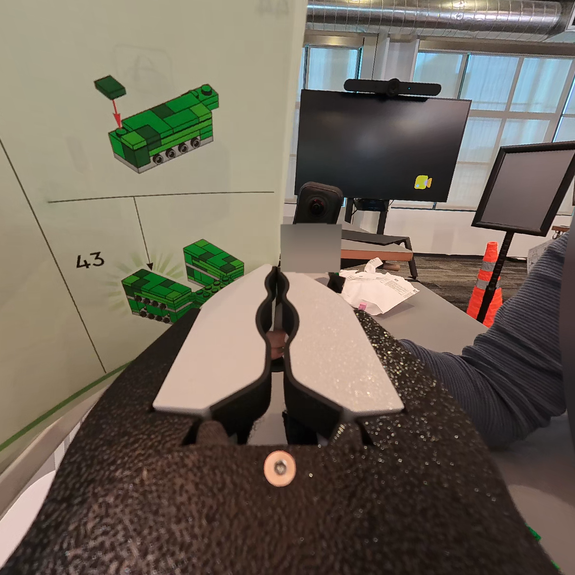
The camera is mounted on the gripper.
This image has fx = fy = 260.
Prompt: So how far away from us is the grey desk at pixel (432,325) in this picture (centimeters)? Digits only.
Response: 61.4

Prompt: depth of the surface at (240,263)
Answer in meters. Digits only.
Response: 0.137

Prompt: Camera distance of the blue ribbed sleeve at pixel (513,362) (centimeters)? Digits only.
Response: 31.2

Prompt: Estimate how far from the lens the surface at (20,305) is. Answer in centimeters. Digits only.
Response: 9.5

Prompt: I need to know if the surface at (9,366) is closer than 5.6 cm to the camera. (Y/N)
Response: N.

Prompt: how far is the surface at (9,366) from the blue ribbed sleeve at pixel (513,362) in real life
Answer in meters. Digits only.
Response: 0.430

